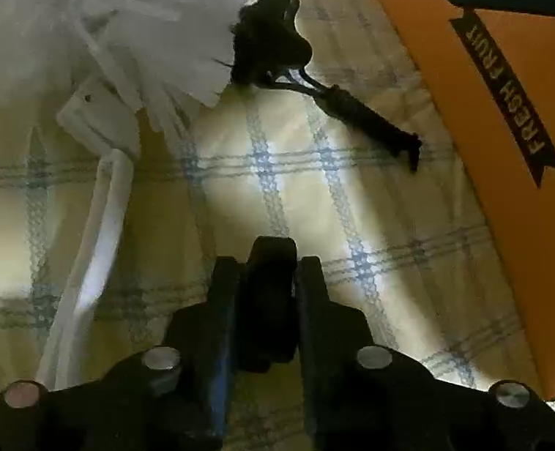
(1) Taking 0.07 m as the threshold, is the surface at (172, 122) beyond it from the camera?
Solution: yes
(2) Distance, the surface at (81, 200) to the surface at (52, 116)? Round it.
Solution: ~0.04 m
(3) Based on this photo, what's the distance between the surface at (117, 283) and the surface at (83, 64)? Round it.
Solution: ~0.07 m
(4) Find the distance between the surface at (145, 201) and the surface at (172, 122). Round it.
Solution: ~0.03 m
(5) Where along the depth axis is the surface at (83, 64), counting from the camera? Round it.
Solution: ~0.12 m
